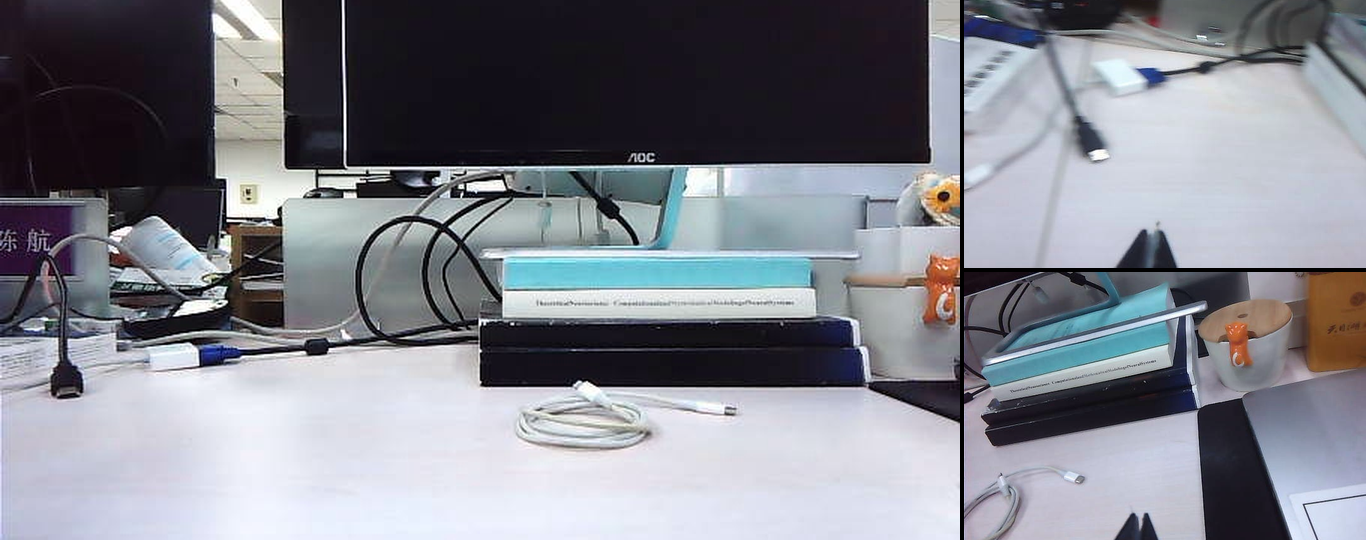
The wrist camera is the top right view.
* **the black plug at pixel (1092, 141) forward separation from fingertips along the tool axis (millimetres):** 201
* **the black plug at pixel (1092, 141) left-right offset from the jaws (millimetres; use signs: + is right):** -77
